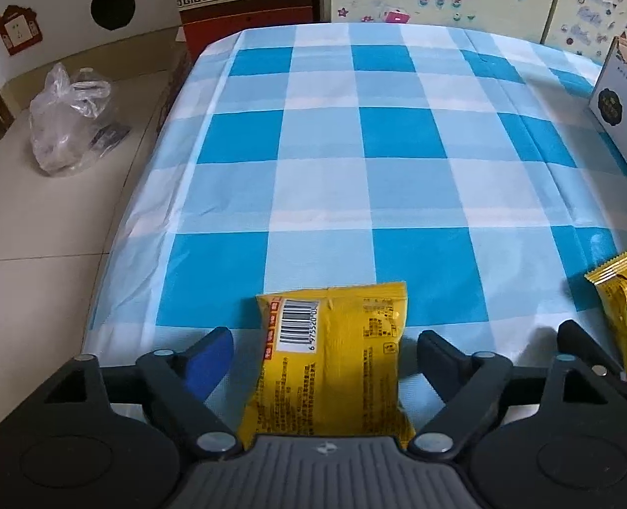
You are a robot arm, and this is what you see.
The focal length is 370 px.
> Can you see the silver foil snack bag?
No
> Which one's nearer, the point at (461, 99) or the blue-and-white checked tablecloth at pixel (386, 167)? Reply in plain English.
Looks like the blue-and-white checked tablecloth at pixel (386, 167).
